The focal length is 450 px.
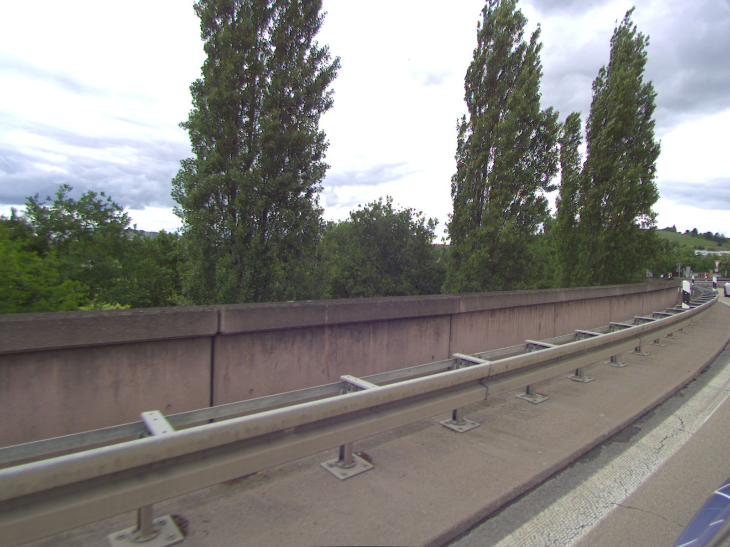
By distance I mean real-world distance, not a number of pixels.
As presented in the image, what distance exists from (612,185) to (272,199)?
20.5 m

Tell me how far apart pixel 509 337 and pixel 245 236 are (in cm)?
859

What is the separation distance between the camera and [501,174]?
18.9 metres

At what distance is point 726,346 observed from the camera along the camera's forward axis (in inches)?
347

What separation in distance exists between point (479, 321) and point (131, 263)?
26378mm

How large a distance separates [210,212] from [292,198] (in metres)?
2.62

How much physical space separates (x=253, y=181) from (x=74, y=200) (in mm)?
17323

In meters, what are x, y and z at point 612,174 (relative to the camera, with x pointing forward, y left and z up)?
(25.24, -13.83, 5.34)

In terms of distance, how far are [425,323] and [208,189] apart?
33.6 ft

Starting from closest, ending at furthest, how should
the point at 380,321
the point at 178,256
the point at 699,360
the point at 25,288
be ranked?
the point at 380,321, the point at 699,360, the point at 178,256, the point at 25,288

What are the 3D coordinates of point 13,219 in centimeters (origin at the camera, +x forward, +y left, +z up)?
(2111, 1637, 245)

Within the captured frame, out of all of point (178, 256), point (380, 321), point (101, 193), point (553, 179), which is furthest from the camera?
point (101, 193)

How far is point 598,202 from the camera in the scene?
26.0 m

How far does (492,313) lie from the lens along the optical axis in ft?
20.3

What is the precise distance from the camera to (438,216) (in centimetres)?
3384

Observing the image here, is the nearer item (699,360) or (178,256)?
(699,360)

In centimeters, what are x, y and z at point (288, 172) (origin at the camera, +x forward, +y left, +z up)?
(1230, 208, 266)

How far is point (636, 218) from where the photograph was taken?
2630 centimetres

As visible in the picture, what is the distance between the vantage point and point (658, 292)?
42.8ft

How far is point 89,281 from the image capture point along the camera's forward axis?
2114 cm

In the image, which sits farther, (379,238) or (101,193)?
(379,238)

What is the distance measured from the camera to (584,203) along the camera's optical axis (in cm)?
2655
